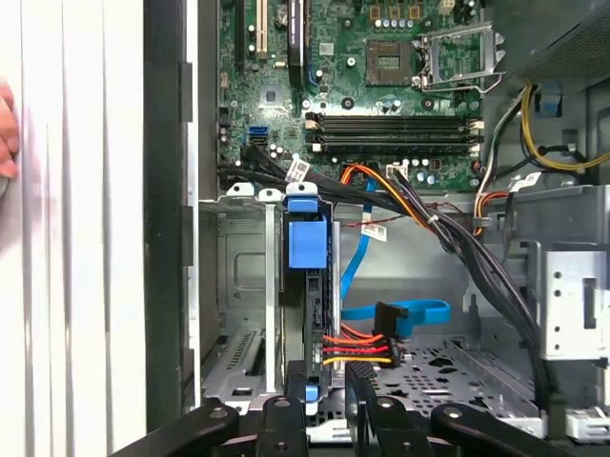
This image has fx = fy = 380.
### How far away from the viewer does the spot at pixel (396,359) sit? [millimetres] A rough figure will do.
approximately 222 millimetres

### How far away from the viewer does the spot at pixel (310,268) sit? [millimetres] A rough figure will do.
approximately 217 millimetres

### How far away from the viewer does the spot at pixel (571,363) sit? [millimetres] A rough figure will do.
approximately 234 millimetres

### How far away from the viewer does the spot at pixel (256,326) sit? [millimetres] A rough figure will do.
approximately 364 millimetres

### How far away from the viewer does the spot at pixel (49,304) sit? [millimetres] A rough figure will do.
approximately 371 millimetres

### How far away from the viewer does the spot at pixel (190,177) sit? [millimetres] A rough figure will do.
approximately 201 millimetres

